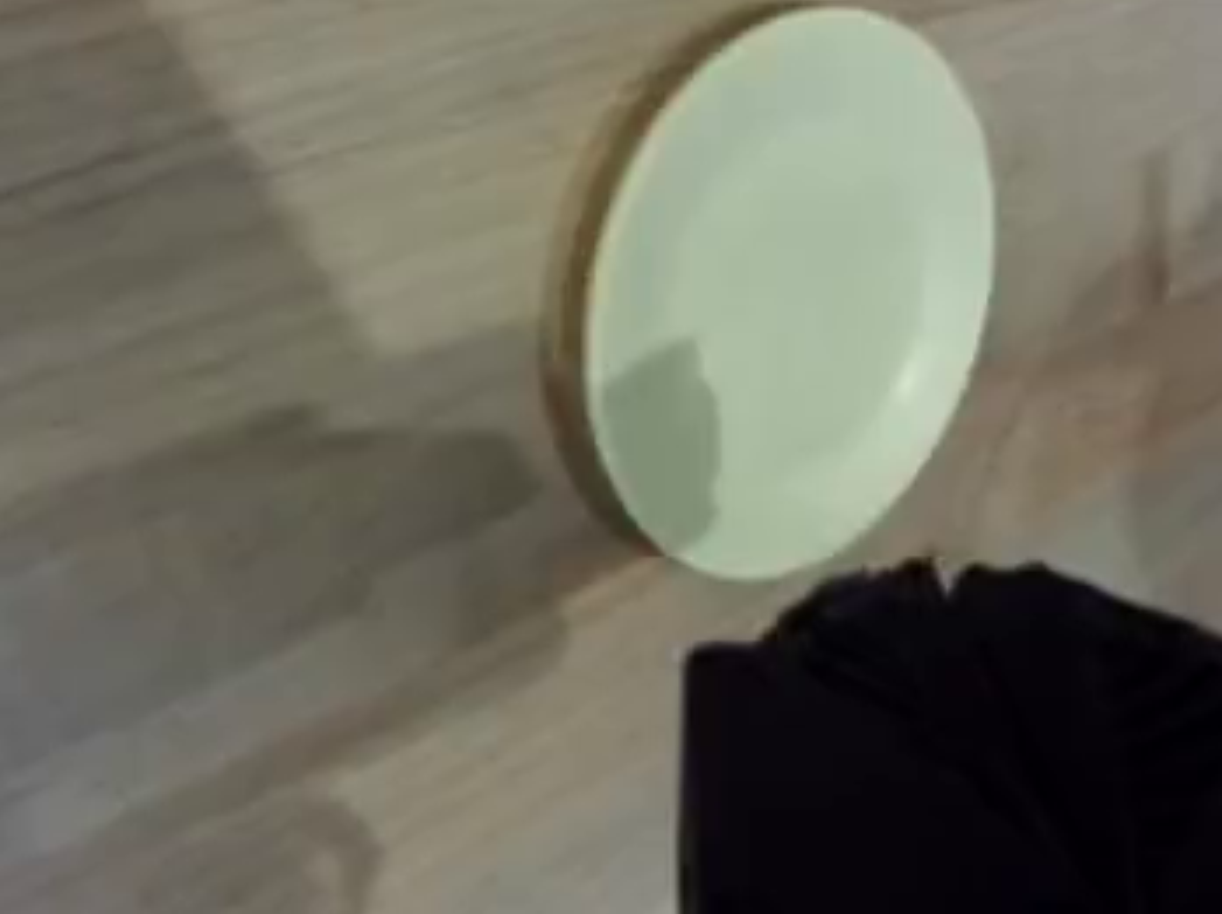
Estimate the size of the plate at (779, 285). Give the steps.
Physical span ≈ 11.2 cm
Opposite edges: (680, 562), (864, 11)
Span in pixels = √((864 − 680)² + (562 − 11)²) = 581 px
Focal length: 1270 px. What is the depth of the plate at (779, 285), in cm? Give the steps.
Depth = focal length × physical span / span in pixels = 1270 × 11.2 / 581 = 24.5 cm
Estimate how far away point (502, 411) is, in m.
0.225
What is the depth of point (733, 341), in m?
0.251
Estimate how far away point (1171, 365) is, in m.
0.378
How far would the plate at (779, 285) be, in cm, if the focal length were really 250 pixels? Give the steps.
Depth = focal length × physical span / span in pixels = 250 × 11.2 / 581 = 4.8 cm
